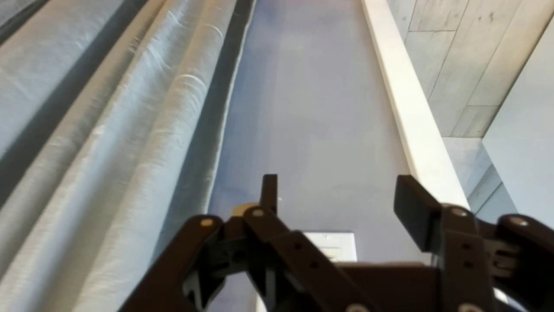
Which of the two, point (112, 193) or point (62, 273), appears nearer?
point (62, 273)

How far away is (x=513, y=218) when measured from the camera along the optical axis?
117 millimetres

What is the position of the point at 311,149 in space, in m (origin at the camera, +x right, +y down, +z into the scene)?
(0.048, -0.011, 0.471)

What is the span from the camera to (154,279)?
88mm

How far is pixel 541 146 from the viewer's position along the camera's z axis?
1225 mm

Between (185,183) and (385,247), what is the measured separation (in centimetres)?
25.3

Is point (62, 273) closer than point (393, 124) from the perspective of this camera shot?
Yes

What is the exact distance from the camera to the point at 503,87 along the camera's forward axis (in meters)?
1.41

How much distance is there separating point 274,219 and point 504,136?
1.68 metres

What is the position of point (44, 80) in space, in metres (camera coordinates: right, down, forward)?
(-0.301, -0.098, 0.409)

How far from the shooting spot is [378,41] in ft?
2.09

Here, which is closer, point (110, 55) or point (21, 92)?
point (21, 92)

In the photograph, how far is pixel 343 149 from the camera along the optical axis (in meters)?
0.47

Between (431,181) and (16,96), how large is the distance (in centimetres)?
52.6

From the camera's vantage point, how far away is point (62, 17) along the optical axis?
0.46 metres

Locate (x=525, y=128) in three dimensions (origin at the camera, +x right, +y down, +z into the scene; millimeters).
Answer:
(1018, -121, 1312)

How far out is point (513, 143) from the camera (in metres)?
1.38

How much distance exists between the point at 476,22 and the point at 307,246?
1.49m

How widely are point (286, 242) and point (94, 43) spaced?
0.53 m

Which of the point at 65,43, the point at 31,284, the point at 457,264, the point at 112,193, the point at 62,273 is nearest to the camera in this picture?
the point at 457,264

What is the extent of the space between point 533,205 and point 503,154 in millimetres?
274

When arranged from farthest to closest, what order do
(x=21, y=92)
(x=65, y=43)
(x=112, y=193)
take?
(x=65, y=43), (x=21, y=92), (x=112, y=193)

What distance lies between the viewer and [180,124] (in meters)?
0.34
